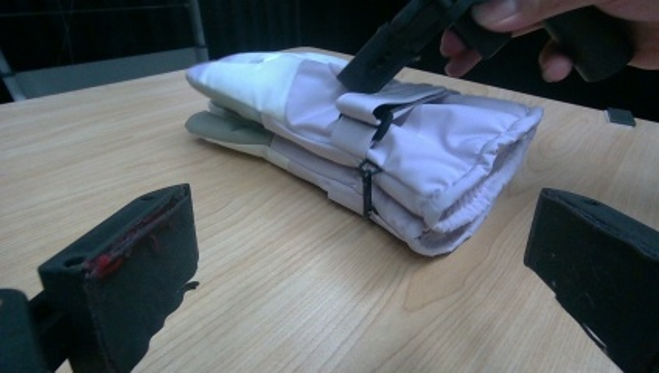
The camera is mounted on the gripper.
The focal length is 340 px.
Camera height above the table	132 mm
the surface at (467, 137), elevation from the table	60 mm
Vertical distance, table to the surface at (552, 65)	87 mm
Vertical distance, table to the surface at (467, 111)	68 mm
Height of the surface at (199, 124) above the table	22 mm
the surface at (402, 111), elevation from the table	67 mm
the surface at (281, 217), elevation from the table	0 mm
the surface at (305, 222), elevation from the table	0 mm
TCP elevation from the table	63 mm
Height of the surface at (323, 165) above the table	24 mm
